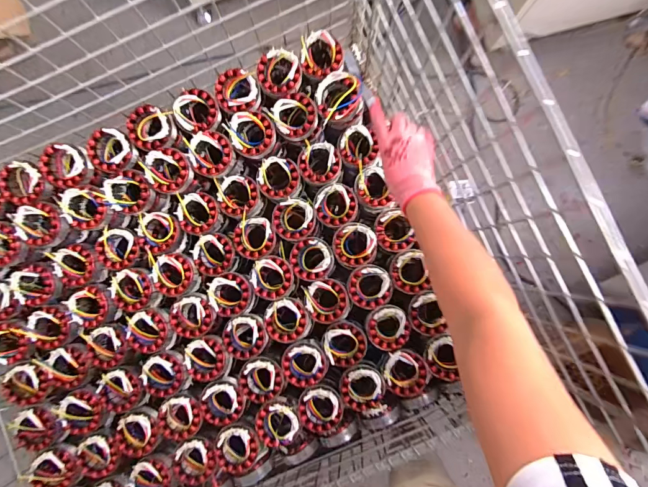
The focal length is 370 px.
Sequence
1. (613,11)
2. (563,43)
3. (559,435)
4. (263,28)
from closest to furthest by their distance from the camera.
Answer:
(559,435) → (263,28) → (613,11) → (563,43)

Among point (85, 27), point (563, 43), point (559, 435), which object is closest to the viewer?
point (559, 435)

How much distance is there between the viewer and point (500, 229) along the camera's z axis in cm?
50.1

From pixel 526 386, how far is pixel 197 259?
631 mm

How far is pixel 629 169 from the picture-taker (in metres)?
1.115

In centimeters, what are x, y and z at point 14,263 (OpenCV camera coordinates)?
(-62.6, 4.1, 73.4)

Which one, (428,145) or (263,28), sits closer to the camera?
(428,145)

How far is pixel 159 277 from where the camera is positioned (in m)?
0.739

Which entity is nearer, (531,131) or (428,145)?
(428,145)

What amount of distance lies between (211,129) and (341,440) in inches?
26.62

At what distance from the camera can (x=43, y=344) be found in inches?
28.76

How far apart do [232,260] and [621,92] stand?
1279 millimetres

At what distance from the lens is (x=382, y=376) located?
28.10 inches

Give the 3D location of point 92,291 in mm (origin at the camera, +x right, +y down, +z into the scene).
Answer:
(-464, 97, 730)

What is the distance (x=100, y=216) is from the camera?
71.0cm

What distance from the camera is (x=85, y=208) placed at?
75.0 cm

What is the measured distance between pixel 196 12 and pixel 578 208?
44.37 inches

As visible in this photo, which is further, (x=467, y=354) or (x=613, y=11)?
(x=613, y=11)

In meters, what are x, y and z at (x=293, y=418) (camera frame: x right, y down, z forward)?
(-0.059, 0.334, 0.699)

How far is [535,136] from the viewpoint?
117.1cm

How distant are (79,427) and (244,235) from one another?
1.642 feet

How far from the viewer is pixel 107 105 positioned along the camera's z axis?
2.169 ft

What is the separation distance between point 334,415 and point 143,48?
0.707m
